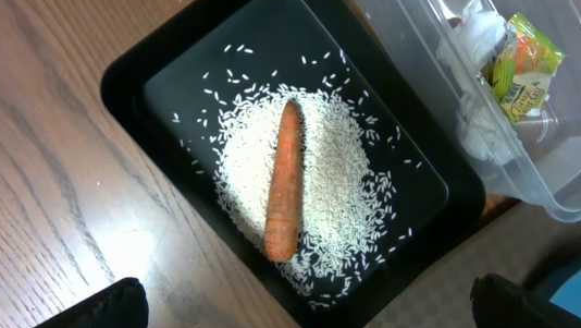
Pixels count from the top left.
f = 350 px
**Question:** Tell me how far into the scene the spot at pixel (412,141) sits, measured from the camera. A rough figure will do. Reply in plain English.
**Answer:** The camera is 32cm from the spot at pixel (412,141).

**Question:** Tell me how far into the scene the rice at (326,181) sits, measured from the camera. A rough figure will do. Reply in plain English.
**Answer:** The camera is 31cm from the rice at (326,181).

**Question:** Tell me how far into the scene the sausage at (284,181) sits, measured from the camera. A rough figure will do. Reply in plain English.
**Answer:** The camera is 28cm from the sausage at (284,181).

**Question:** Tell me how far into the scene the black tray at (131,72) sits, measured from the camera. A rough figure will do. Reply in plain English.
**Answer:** The camera is 27cm from the black tray at (131,72).

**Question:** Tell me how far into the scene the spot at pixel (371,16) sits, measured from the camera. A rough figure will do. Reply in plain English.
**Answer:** The camera is 30cm from the spot at pixel (371,16).

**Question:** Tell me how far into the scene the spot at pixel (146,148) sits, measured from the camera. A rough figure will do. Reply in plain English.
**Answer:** The camera is 28cm from the spot at pixel (146,148).

